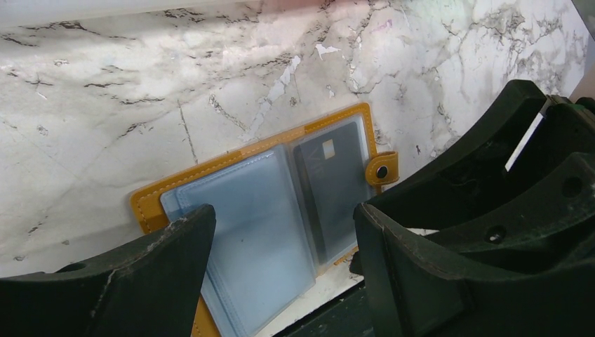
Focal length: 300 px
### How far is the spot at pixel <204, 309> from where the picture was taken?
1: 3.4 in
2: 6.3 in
2

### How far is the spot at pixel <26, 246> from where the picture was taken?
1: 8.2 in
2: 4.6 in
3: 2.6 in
2

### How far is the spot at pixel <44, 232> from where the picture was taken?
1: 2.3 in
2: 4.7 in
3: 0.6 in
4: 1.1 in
2

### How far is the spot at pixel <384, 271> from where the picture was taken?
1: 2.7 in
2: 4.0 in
2

